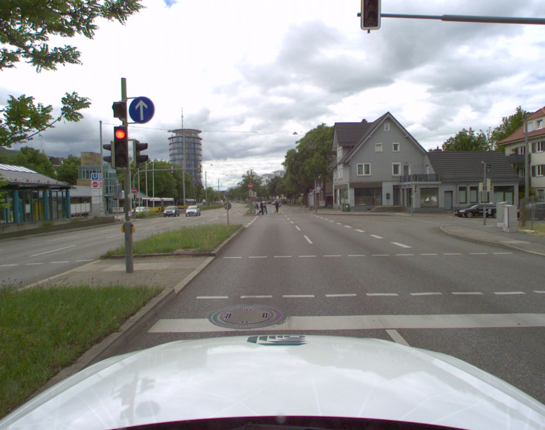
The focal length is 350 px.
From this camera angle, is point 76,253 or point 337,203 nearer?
point 76,253

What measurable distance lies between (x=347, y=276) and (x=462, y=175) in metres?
38.4

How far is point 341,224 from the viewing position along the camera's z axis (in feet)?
76.5

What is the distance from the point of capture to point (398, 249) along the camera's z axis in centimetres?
1121

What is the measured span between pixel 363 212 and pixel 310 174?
65.5ft

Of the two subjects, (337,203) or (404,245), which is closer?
(404,245)

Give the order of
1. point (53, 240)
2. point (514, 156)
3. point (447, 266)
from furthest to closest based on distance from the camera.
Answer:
point (514, 156)
point (53, 240)
point (447, 266)

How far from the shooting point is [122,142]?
7.49 m

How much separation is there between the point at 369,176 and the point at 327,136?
736 inches

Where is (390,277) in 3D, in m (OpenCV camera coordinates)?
(2.32, 1.22, 7.03)

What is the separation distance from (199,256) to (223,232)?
529 centimetres

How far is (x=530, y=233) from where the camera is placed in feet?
45.9

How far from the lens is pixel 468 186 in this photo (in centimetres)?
3955

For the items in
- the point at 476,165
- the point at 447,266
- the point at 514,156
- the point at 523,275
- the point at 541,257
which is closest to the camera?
the point at 523,275

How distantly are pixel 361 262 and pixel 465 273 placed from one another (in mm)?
2328

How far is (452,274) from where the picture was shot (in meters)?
7.36

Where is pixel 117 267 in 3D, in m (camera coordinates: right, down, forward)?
(-3.74, 1.24, 8.55)

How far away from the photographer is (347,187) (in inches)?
1748

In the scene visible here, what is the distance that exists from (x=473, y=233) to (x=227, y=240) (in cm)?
1021

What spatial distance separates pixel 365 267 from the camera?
320 inches

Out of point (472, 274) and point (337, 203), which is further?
point (337, 203)

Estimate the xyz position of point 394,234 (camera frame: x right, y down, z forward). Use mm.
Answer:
(5598, 858, 16338)

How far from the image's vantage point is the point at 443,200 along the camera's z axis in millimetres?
39570
